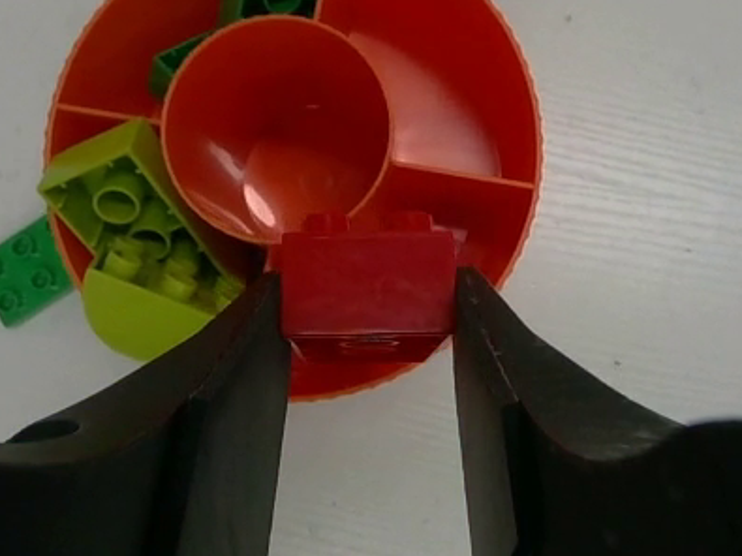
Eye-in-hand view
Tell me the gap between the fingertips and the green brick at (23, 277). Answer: roughly 21.3 cm
